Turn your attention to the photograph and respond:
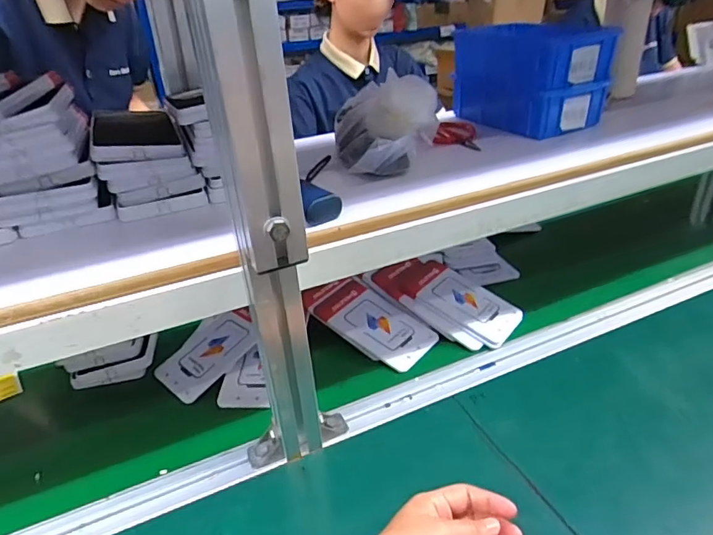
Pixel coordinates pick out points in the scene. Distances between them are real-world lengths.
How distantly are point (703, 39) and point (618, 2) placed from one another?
15.23 inches

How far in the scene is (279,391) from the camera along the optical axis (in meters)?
0.46

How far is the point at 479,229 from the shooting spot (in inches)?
21.07

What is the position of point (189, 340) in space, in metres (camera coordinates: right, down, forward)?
(-0.224, 0.098, 0.662)

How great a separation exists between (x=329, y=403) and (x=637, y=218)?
2.589 ft

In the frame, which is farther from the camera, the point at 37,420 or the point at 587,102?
the point at 37,420

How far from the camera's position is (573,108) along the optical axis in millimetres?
647

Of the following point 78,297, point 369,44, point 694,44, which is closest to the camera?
point 78,297

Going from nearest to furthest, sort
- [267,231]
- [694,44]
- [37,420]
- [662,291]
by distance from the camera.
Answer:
[267,231], [662,291], [37,420], [694,44]

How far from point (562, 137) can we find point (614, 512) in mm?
445

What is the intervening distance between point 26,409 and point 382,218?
0.68 metres

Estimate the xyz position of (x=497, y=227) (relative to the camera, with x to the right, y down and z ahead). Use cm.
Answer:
(15.5, -4.5, 54.6)

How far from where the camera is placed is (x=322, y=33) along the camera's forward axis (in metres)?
1.23

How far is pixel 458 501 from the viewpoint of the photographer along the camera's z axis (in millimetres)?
408

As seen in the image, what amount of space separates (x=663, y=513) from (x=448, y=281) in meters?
0.36

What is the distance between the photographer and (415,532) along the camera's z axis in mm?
362

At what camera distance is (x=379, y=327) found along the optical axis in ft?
2.16

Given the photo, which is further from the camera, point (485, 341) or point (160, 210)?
point (485, 341)

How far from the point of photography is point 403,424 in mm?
543

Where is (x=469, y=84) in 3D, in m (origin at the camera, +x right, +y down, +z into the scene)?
(0.163, -0.265, 0.714)

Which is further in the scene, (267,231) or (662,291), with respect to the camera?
(662,291)

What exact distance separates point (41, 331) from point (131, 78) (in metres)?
0.78

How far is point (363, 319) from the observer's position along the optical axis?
66.9cm
